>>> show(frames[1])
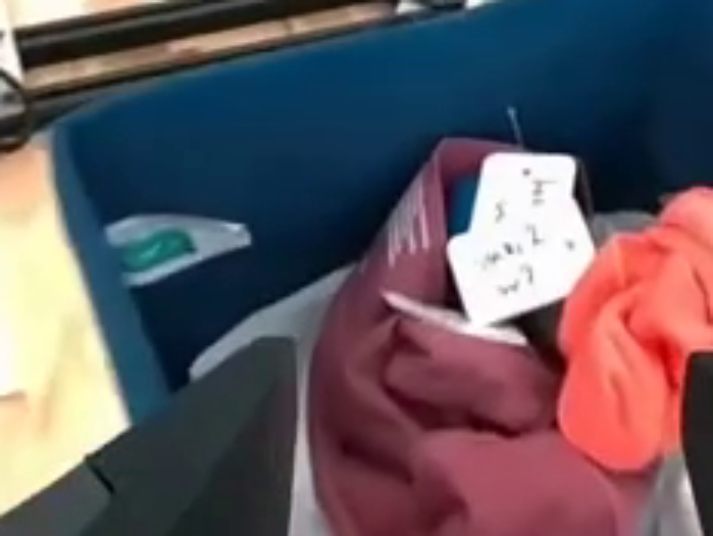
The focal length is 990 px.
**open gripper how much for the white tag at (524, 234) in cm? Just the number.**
5.1

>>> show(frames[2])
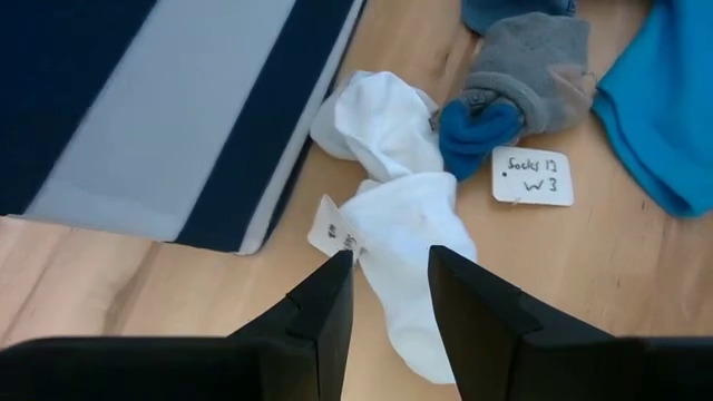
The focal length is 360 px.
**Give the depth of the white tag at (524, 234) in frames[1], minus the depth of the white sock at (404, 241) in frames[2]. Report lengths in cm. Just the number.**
14.3

